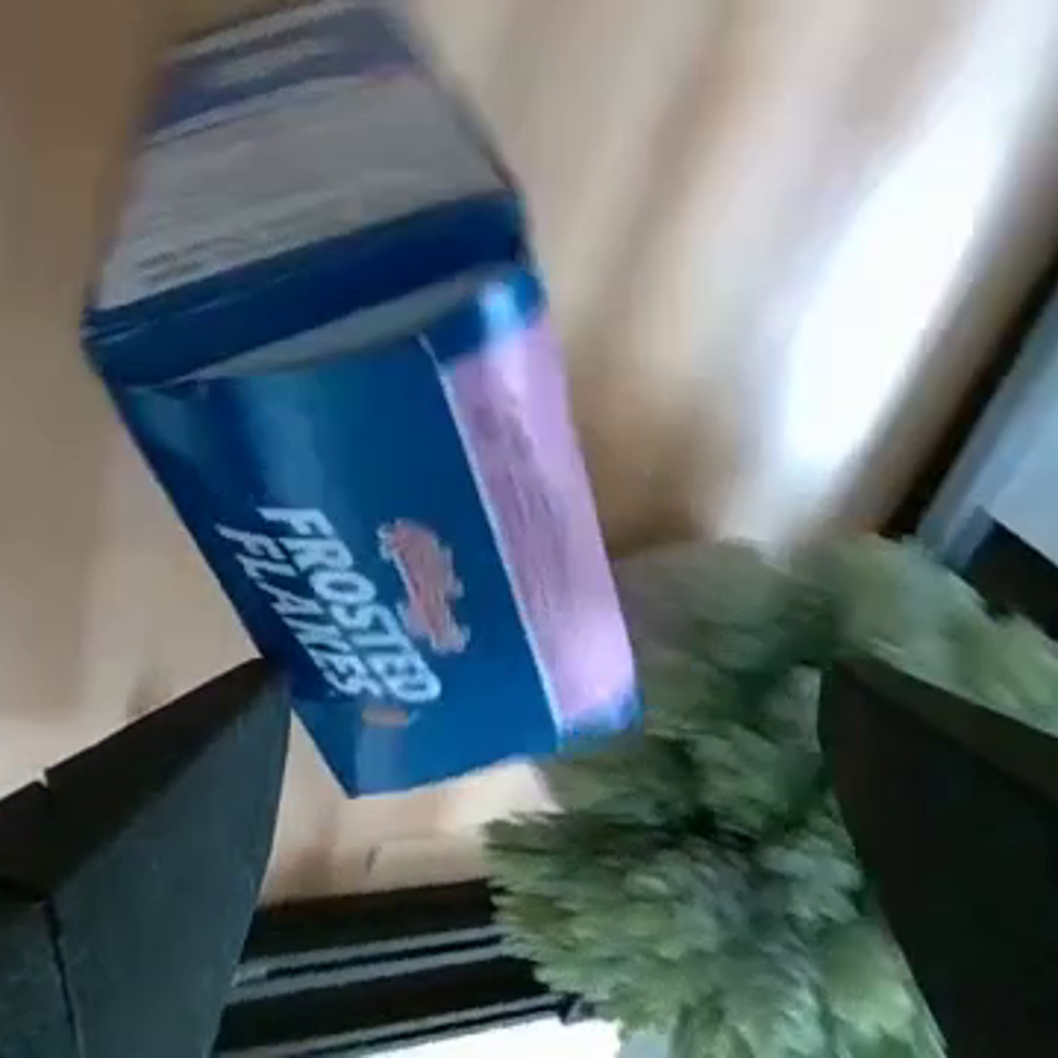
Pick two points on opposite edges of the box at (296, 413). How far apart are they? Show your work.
Physical size ≈ 3.8 cm
Endpoints: (146, 453), (552, 345)
Size in the image = √((552 - 146)² + (453 - 345)²) = 420 px
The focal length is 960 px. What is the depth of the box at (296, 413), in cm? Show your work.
Depth = focal length × physical size / size in the image = 960 × 3.8 / 420 = 8.7 cm
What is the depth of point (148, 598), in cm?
24.0
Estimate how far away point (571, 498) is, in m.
0.096
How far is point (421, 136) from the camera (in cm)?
10.0
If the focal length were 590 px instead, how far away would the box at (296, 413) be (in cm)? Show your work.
Depth = focal length × physical size / size in the image = 590 × 3.8 / 420 = 5.3 cm
